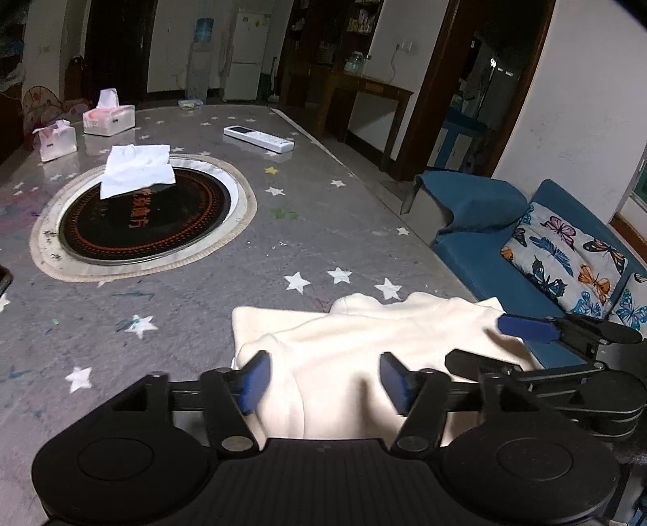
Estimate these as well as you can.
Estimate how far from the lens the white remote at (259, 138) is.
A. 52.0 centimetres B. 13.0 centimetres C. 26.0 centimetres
A.
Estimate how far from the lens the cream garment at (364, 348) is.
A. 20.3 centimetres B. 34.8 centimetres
A.
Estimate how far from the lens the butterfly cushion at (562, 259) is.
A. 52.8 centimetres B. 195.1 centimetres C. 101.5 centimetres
C.
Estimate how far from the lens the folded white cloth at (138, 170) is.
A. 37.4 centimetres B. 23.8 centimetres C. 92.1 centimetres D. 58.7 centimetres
A.
